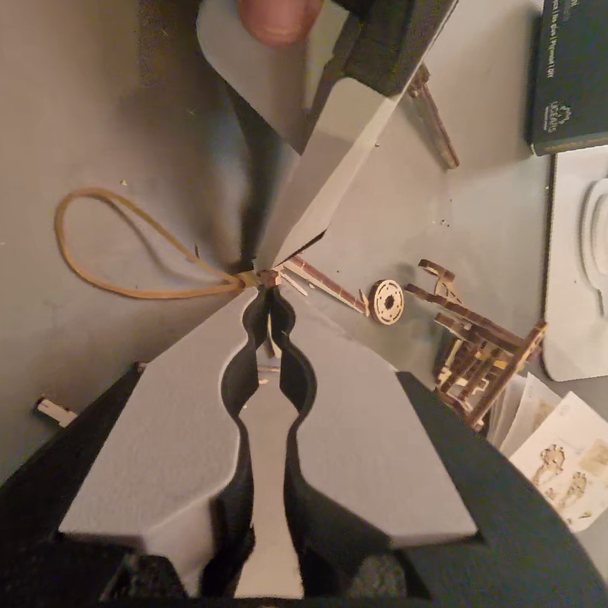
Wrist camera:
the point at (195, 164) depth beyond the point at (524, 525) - 8.2 cm
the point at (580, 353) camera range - 35.8 cm
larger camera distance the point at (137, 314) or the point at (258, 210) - the point at (258, 210)
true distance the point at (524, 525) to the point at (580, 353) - 34.3 cm
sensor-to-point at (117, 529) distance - 6.0 cm
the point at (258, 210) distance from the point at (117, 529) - 12.5 cm
